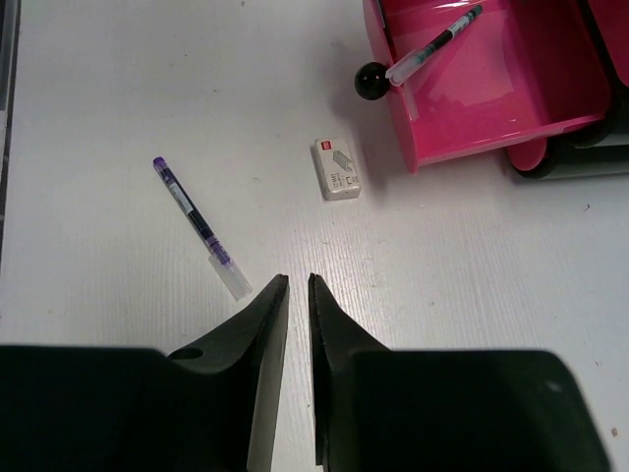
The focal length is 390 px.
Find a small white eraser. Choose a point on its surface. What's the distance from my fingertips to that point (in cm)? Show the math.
Where the fingertips would meet: at (298, 284), depth ≈ 14.9 cm
Small white eraser: at (335, 166), depth ≈ 34.0 cm
Ahead = object depth − fingertip depth = 34.0 − 14.9 = 19.1 cm
Right of the fingertips ≈ 2.5 cm
Down from the fingertips ≈ -8.3 cm
Straight-line distance = √(ahead² + right² + down²) = √(19.1² + 2.5² + (-8.3)²) = 21.0 cm
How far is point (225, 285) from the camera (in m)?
0.31
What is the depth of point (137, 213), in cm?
32.0
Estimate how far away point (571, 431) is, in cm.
3.0
